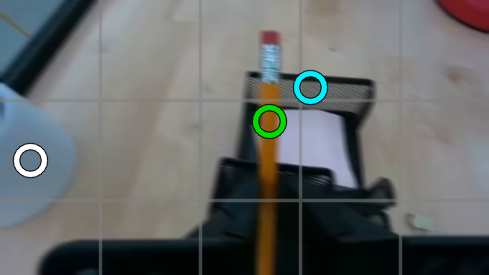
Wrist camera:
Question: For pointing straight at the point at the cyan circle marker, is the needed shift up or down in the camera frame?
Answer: Up.

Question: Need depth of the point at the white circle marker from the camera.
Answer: 18.1 centimetres.

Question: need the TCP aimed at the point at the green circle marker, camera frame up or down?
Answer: Up.

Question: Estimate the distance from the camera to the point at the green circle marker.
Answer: 9.7 centimetres.

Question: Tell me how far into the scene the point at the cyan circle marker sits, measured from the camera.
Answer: 20.3 centimetres.

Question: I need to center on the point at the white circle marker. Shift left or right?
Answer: Left.

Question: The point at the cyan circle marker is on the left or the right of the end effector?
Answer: Right.

